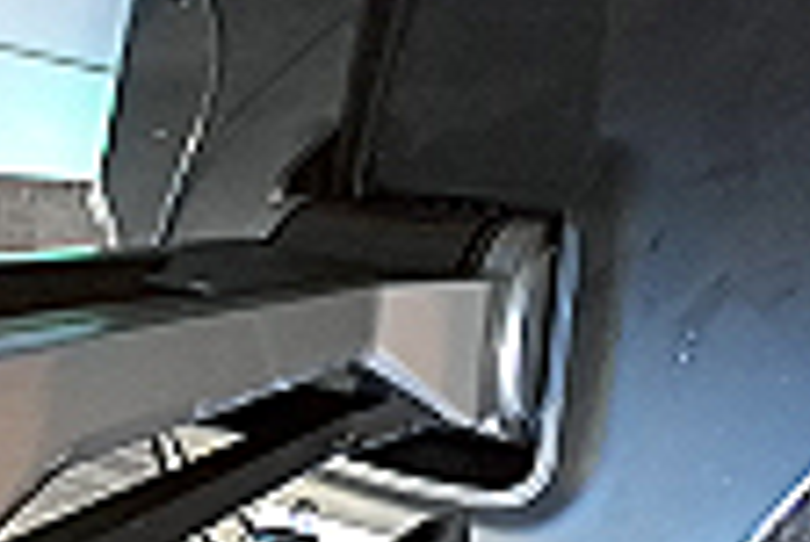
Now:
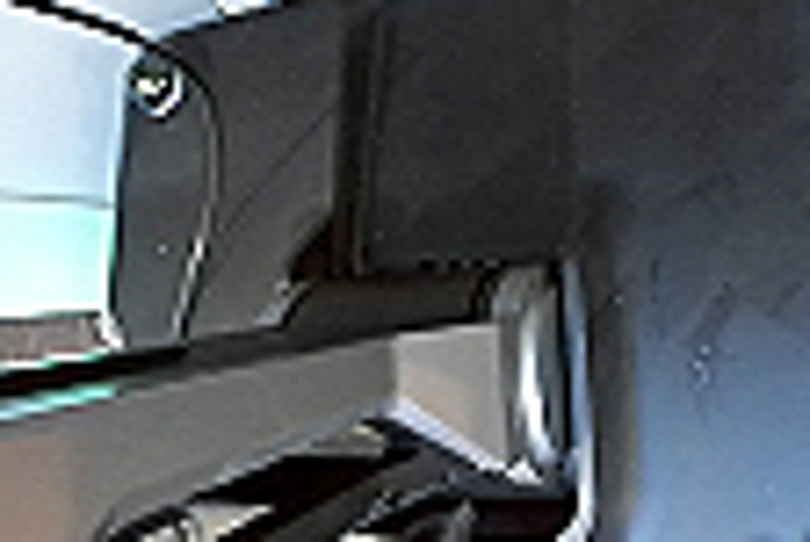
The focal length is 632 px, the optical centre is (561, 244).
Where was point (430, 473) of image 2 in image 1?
[397, 418]
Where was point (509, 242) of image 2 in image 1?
[515, 188]
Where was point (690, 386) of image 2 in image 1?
[669, 367]
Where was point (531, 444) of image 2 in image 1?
[502, 401]
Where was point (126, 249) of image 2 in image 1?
[120, 130]
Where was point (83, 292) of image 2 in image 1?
[76, 160]
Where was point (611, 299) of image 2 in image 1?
[605, 269]
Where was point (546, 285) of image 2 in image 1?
[544, 244]
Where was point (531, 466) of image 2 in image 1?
[498, 421]
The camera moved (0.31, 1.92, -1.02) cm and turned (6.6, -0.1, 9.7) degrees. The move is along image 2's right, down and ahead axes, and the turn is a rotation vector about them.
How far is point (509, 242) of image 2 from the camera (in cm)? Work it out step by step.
Same point in image 1: (515, 188)
Lens distortion: small
With the camera's turn undone = (515, 188) rotated by (-6.6, 0.1, -9.7) degrees = (514, 269)
Parallax in y = 269 - 242 = 27 px
Pixels from centre = 269 - 244 = 25 px
Depth = (focal length * move down - pixels from centre * move ahead) / parallax = (632 * 1.92 - 25 * (-1.02)) / 27 = (1213.44 - (-25.5)) / 27 = 1238.94 / 27 = 45.9 cm
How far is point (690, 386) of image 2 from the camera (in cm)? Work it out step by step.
Same point in image 1: (669, 367)
Lens distortion: small
With the camera's turn undone = (669, 367) rotated by (-6.6, 0.1, -9.7) degrees = (699, 423)
Parallax in y = 423 - 386 = 37 px
Pixels from centre = 423 - 244 = 179 px
Depth = (focal length * move down - pixels from centre * move ahead) / parallax = (632 * 1.92 - 179 * (-1.02)) / 37 = (1213.44 - (-182.58)) / 37 = 1396.02 / 37 = 37.7 cm
